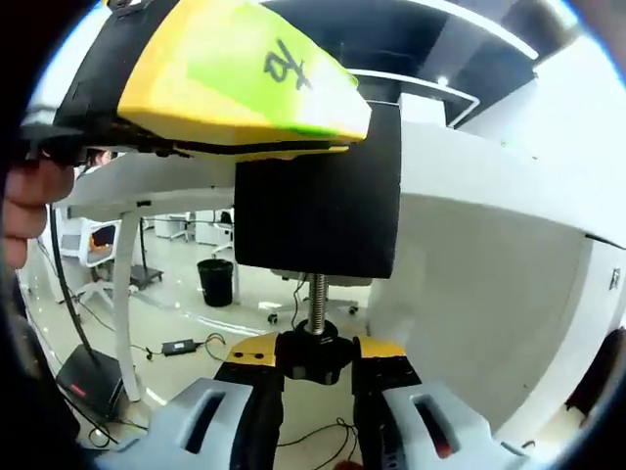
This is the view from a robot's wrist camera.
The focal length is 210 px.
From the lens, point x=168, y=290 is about 4.3 feet away.
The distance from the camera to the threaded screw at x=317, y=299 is 0.3 feet.
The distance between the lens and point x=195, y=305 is 3.9 feet.
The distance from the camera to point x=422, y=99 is 8.2 feet.
